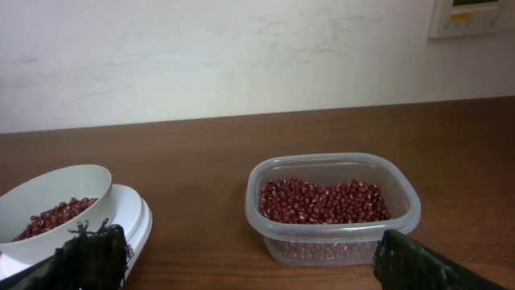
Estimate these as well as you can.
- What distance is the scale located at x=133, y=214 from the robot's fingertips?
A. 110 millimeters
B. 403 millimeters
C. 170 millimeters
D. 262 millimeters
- D. 262 millimeters
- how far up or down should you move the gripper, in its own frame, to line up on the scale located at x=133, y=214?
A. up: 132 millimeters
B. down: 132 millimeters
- B. down: 132 millimeters
